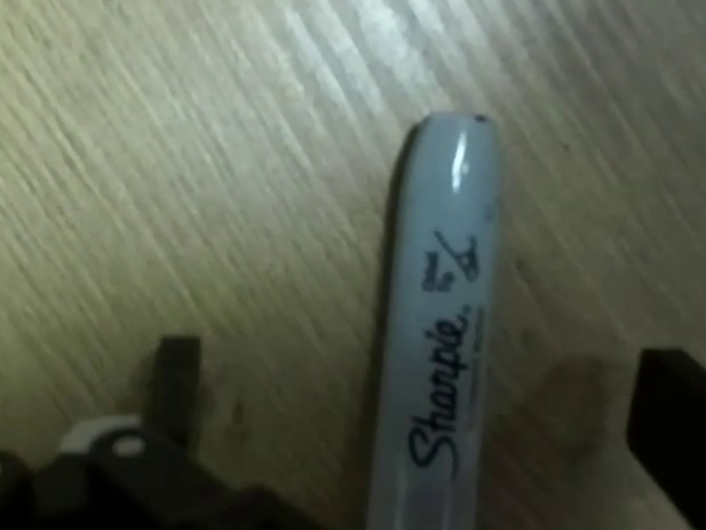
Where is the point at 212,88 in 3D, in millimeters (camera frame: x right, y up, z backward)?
(-28, 35, -167)

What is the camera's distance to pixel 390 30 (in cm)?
17.1

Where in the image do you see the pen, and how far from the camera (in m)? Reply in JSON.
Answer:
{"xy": [438, 340], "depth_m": 0.165}

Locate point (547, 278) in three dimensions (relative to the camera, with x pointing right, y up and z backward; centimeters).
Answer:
(3.9, -0.3, -17.8)

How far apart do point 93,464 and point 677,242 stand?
0.418 feet

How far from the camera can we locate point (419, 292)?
6.50 inches

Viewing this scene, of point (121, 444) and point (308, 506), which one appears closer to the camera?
point (121, 444)

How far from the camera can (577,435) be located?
18.1 cm

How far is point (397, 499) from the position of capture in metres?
0.17

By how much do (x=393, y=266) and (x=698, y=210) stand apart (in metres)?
0.06

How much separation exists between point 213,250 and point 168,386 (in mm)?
42

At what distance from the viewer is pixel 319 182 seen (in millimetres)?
171

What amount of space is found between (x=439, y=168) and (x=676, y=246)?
0.05 m

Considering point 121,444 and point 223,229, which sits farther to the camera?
point 223,229

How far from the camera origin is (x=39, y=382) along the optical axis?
165 mm

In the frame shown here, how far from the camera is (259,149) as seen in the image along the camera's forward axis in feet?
0.55

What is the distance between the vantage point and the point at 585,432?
18.1 cm
